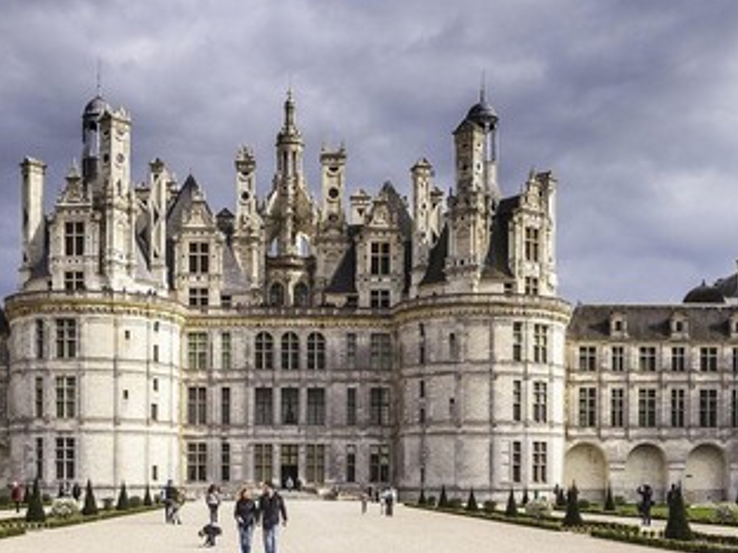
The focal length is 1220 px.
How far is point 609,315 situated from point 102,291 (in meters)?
32.7

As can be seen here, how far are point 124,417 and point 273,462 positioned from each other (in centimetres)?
1122

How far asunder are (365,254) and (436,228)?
5.11 metres

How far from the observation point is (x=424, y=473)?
241 feet

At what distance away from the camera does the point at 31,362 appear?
71850 mm

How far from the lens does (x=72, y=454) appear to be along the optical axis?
71251mm

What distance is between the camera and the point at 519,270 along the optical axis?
74491 millimetres

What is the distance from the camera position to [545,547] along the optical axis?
36.2m

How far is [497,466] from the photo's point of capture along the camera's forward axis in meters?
72.2

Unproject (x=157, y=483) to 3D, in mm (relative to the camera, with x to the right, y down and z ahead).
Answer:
(-12931, 12658, 73622)

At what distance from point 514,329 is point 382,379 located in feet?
32.6

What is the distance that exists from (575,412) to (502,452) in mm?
8754

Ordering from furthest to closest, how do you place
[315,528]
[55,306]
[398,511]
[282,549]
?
[55,306], [398,511], [315,528], [282,549]

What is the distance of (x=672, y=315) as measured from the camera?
3165 inches

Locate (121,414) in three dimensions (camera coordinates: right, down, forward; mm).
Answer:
(-14741, 8263, 71765)

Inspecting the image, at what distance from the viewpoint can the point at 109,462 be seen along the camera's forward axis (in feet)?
234

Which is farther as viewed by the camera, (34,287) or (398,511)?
(34,287)

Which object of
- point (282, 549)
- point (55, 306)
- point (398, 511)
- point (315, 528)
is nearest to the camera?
point (282, 549)

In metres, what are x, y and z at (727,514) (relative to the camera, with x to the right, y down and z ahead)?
(13.39, 8.93, 46.91)

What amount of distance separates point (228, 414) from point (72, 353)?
1164cm

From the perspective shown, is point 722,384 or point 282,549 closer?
point 282,549

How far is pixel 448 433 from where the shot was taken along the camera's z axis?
72903 millimetres

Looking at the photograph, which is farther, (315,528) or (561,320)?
(561,320)
